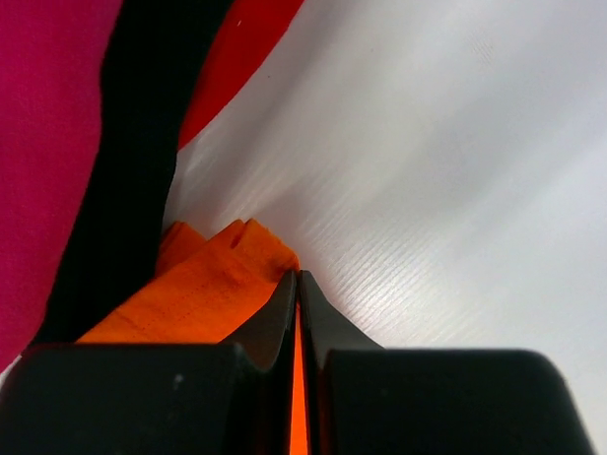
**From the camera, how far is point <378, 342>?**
approximately 8.1 inches

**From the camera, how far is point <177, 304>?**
approximately 6.2 inches

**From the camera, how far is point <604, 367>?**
approximately 8.3 inches

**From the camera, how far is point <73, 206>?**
approximately 4.1 inches

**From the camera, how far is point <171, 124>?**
approximately 5.3 inches

